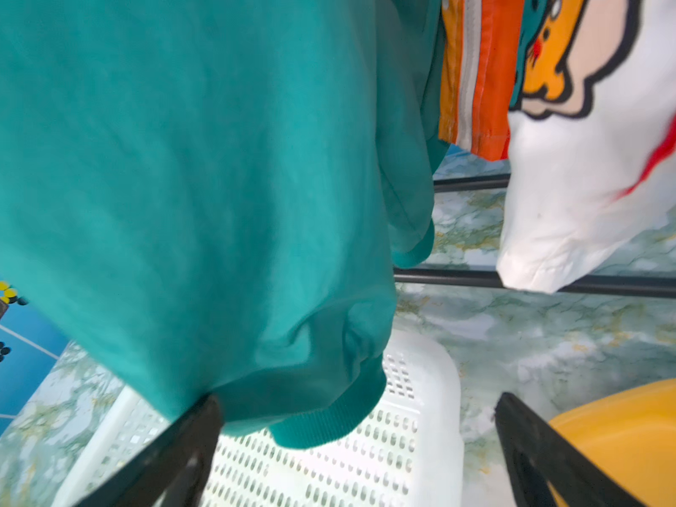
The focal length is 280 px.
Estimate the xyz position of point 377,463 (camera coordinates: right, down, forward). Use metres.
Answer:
(0.040, 0.192, 0.279)

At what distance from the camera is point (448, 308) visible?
0.34m

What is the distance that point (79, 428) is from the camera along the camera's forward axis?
45.4cm

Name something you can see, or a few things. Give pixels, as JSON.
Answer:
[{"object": "teal sleeve", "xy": [236, 263]}]

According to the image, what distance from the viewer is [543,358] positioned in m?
0.28

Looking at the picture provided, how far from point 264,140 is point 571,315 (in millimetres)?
354

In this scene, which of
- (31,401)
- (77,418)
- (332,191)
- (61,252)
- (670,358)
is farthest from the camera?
(31,401)

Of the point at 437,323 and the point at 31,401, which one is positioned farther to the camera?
the point at 31,401

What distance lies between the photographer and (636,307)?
0.27m

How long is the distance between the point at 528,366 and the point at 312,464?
0.24 meters

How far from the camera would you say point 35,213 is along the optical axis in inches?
2.09

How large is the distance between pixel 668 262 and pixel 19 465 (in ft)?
2.93

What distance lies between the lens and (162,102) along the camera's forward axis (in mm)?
55

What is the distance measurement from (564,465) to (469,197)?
16.29 inches

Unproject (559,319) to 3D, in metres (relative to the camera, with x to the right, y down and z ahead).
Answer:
(0.235, 0.066, 0.291)

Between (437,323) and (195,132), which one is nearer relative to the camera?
(195,132)

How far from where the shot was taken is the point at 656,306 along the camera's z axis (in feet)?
0.87

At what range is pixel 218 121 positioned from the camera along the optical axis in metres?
0.06
